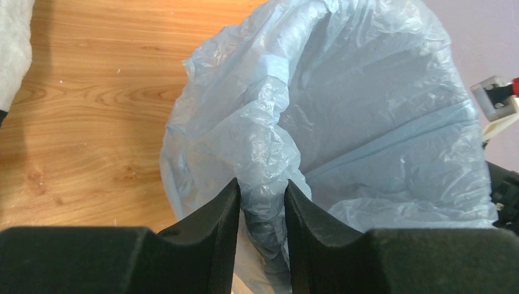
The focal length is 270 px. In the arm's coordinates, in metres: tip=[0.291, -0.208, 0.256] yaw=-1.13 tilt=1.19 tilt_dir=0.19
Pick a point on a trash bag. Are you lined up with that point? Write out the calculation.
Trash bag: pixel (323, 102)
Going straight down, the gripper lands at: (167, 199)
Error right in the image: about 0.116 m
Error up in the image: about 0.103 m
Image right, in the arm's axes = (cos(yaw), sin(yaw)) = (cos(-1.13), sin(-1.13)) = (0.427, -0.904)
Image up, in the arm's axes = (-sin(yaw), cos(yaw)) = (0.904, 0.427)
Move = error right * image right + error up * image up = 0.116 * (0.427, -0.904) + 0.103 * (0.904, 0.427) = (0.143, -0.061) m
Goal = tip + move = (0.291, -0.208) + (0.143, -0.061) = (0.434, -0.269) m
Distance to move = sqrt(0.143^2 + (-0.061)^2) = 0.155 m
Lined up (within 0.02 m)? 0.155 >= 0.02, so no
